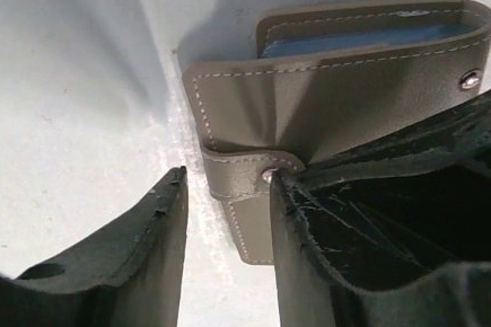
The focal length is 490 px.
Is the blue insert less than 10cm from where the fingers end? Write 1 for yes and 0 for no. 1
left or right to line up w/ the grey-taupe card holder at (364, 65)? right
